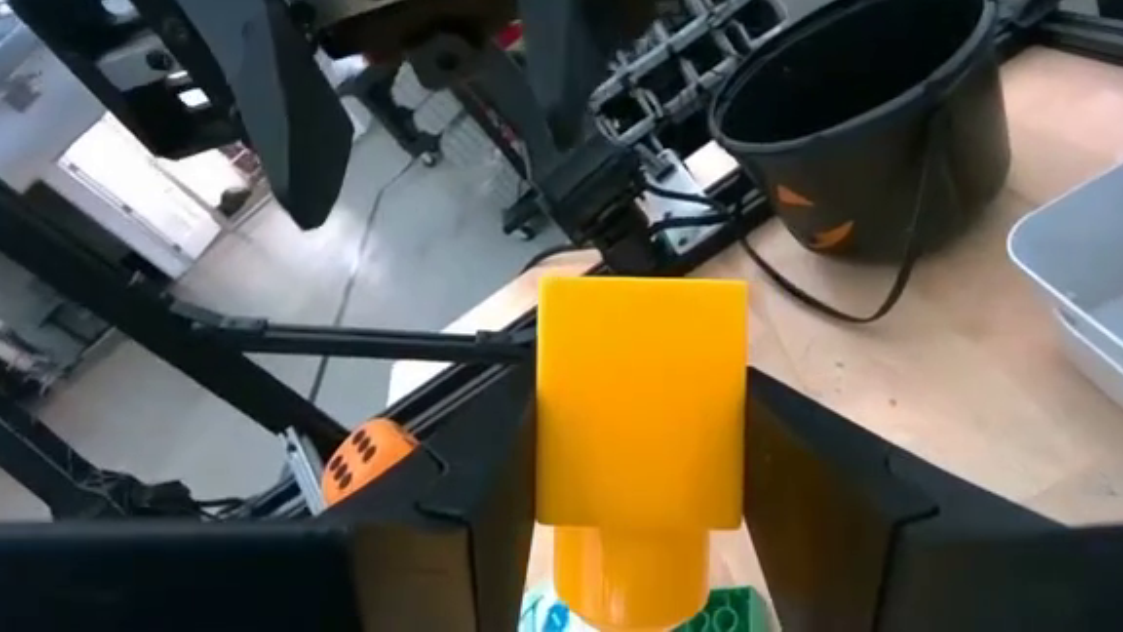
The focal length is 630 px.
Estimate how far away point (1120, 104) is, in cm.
41.2
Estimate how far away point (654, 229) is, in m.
0.57
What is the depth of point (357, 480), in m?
0.52
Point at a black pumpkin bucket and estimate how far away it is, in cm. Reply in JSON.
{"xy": [884, 141], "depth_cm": 34.9}
